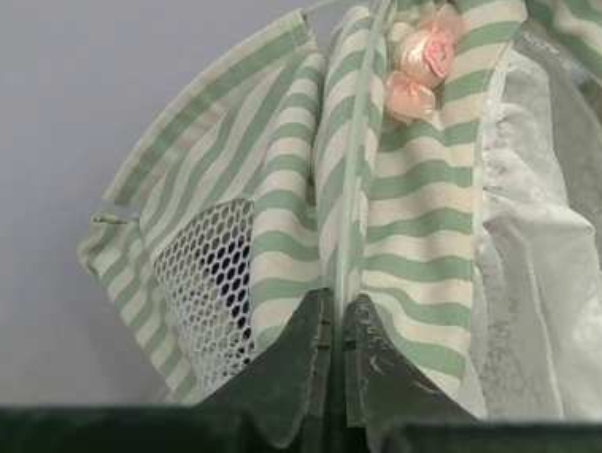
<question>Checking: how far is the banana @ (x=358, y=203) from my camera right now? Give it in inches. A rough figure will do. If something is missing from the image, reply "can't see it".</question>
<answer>can't see it</answer>
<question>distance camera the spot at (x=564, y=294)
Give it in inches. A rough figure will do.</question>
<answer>approx. 8 inches</answer>
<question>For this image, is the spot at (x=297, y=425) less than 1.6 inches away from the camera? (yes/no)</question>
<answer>no</answer>
